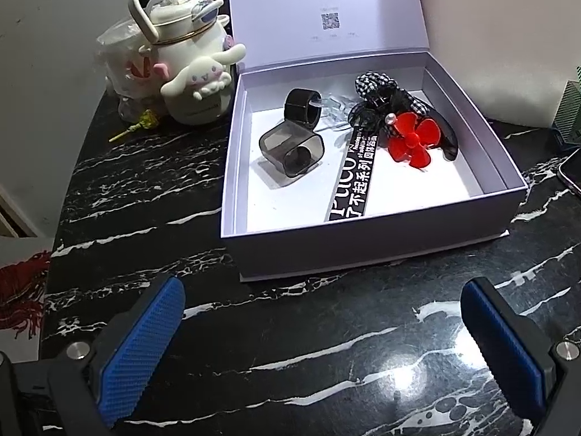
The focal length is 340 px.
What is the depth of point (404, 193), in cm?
30.0
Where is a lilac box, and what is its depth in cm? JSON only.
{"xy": [325, 3], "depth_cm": 35.9}
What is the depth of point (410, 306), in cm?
23.1
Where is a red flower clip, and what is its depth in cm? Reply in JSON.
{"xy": [419, 137], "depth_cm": 31.1}
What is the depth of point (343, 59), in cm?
36.9
